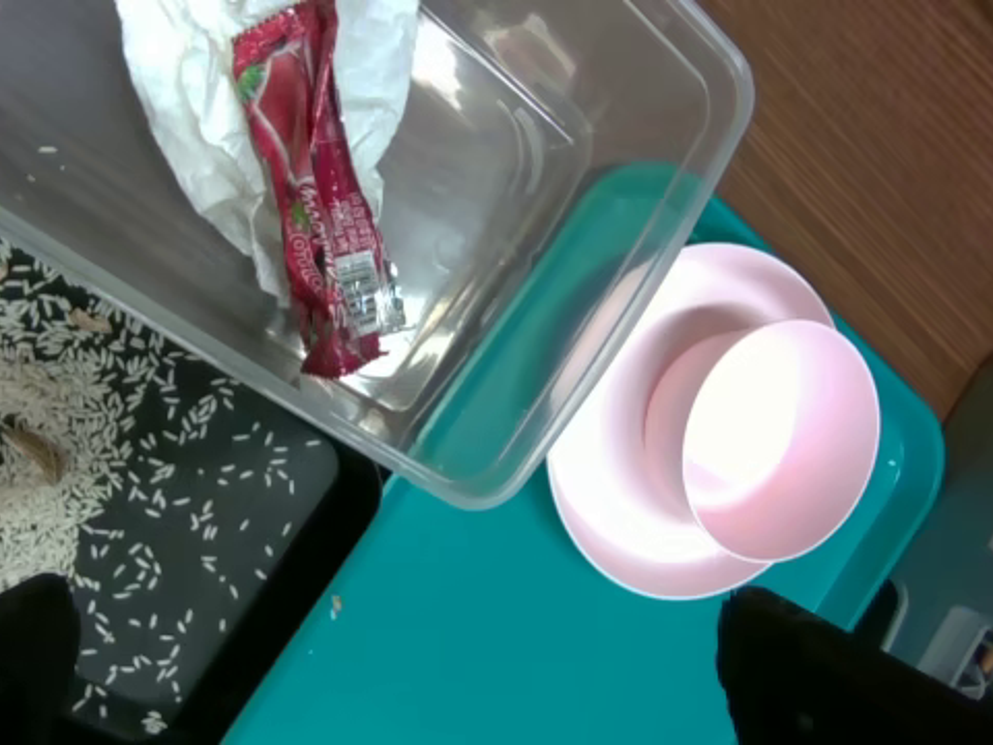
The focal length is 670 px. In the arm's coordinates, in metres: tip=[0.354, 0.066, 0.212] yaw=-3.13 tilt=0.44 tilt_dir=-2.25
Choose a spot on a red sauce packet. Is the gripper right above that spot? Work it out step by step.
Red sauce packet: at (301, 127)
Spot straight below the gripper: (260, 394)
Offset right in the image ≈ 0.011 m
Offset up in the image ≈ 0.106 m
Image right, in the arm's axes = (cos(yaw), sin(yaw)) = (cos(-3.13), sin(-3.13)) = (-1.000, -0.012)
Image up, in the arm's axes = (-sin(yaw), cos(yaw)) = (0.012, -1.000)
Move = offset right × image right + offset up × image up = 0.011 × (-1.000, -0.012) + 0.106 × (0.012, -1.000) = (-0.010, -0.106) m
Goal = tip + move = (0.354, 0.066) + (-0.010, -0.106) = (0.344, -0.040) m
Distance to move = √((-0.010)² + (-0.106)²) = 0.106 m
Lined up (within 0.02 m)? 0.106 ≥ 0.02, so no
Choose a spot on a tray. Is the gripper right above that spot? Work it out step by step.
Tray: at (485, 644)
Spot straight below the gripper: (260, 394)
Offset right in the image ≈ 0.111 m
Offset up in the image ≈ -0.134 m
Image right, in the arm's axes = (cos(yaw), sin(yaw)) = (cos(-3.13), sin(-3.13)) = (-1.000, -0.012)
Image up, in the arm's axes = (-sin(yaw), cos(yaw)) = (0.012, -1.000)
Move = offset right × image right + offset up × image up = 0.111 × (-1.000, -0.012) + (-0.134) × (0.012, -1.000) = (-0.113, 0.133) m
Goal = tip + move = (0.354, 0.066) + (-0.113, 0.133) = (0.241, 0.199) m
Distance to move = √((-0.113)² + 0.133²) = 0.175 m
Lined up (within 0.02 m)? 0.175 ≥ 0.02, so no
